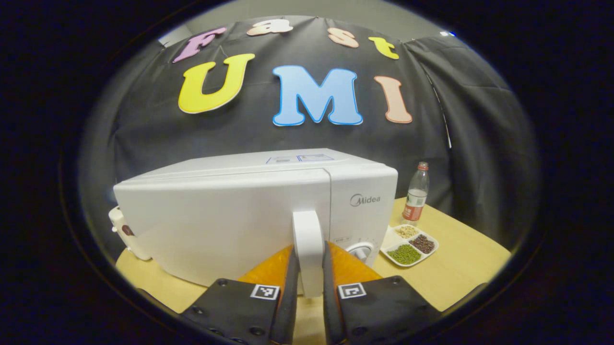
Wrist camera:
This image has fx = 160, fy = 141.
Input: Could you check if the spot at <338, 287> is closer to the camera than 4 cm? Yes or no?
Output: no
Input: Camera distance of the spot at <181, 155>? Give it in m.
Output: 0.466 m
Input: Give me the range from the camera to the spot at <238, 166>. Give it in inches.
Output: 7.1 in
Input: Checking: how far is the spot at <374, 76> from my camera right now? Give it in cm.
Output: 58.2 cm
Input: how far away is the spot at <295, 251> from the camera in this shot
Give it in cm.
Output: 11.5 cm
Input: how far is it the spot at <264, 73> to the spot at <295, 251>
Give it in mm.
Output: 695 mm
